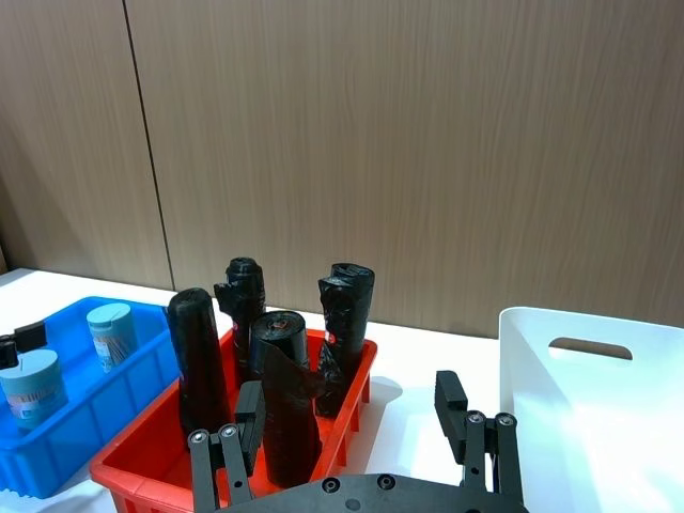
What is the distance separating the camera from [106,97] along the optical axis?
0.66 m

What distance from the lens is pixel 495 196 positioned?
53.7cm

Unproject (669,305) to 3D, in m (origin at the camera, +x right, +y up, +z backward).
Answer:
(0.411, -0.060, -0.520)

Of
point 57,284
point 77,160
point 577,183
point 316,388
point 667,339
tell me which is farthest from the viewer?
point 57,284

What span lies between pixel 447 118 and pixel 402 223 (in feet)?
0.49

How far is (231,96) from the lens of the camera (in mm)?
599

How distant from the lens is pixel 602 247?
20.46 inches

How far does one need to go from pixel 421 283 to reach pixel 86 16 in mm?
636

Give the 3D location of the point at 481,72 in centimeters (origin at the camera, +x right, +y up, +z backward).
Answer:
(16.6, 21.7, -49.1)

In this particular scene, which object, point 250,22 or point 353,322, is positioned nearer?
point 353,322

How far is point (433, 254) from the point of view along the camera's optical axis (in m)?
0.59

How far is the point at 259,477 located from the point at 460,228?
384 mm

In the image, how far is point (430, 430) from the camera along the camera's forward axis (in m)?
0.44

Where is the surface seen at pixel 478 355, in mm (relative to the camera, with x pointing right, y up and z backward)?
(189, -134, -574)

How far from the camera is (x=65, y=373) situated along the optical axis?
531mm

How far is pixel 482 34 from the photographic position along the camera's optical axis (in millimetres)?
477

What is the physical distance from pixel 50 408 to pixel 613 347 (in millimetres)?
679

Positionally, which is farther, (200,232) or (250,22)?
(200,232)

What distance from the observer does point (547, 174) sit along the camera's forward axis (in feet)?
1.67

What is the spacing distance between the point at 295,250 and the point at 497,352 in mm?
329

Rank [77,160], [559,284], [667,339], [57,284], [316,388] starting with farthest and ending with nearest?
[57,284] > [77,160] > [559,284] > [667,339] > [316,388]

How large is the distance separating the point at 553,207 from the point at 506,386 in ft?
0.80

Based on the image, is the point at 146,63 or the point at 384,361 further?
the point at 146,63
